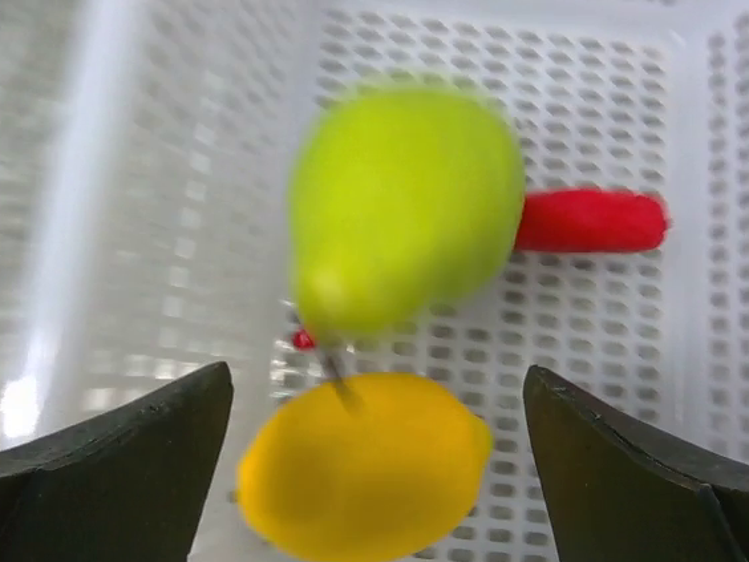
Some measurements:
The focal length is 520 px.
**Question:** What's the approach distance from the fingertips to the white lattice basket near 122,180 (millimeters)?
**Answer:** 41 mm

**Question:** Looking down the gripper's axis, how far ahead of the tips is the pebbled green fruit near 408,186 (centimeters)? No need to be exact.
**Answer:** 5 cm

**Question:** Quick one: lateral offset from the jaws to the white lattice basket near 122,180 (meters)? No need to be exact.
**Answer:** Left 0.07 m

